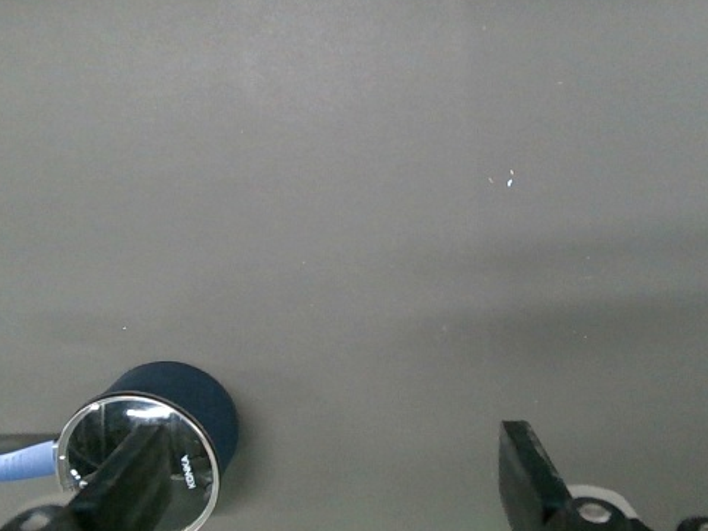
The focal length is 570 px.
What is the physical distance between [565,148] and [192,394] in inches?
18.16

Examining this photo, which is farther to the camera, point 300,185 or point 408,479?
point 408,479

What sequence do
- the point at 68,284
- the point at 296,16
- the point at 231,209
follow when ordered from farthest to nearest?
1. the point at 68,284
2. the point at 231,209
3. the point at 296,16

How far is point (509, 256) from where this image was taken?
57.9cm

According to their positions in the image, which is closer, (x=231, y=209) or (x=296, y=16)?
(x=296, y=16)

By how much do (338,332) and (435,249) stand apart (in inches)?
5.49

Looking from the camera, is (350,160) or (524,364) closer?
(350,160)

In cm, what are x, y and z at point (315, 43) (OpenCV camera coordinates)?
(-3.7, -21.6, 54.2)

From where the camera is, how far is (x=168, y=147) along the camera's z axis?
584 mm

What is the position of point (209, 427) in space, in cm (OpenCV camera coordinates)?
(-15.0, 16.9, 60.3)

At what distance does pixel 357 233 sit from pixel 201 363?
0.771ft

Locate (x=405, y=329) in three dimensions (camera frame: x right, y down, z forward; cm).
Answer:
(5.6, 6.9, 61.2)

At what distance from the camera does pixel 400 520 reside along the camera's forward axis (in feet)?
2.22

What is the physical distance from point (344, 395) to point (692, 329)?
377 mm

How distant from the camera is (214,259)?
61.3cm

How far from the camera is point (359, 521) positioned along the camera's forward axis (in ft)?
2.24

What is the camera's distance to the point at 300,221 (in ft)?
1.94

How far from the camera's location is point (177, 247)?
0.61 metres

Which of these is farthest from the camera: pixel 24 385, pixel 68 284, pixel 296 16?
pixel 24 385

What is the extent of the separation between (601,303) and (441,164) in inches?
8.74

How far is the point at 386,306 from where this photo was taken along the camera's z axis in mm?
607

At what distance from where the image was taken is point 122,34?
55.9cm

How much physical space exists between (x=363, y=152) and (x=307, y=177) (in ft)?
0.20
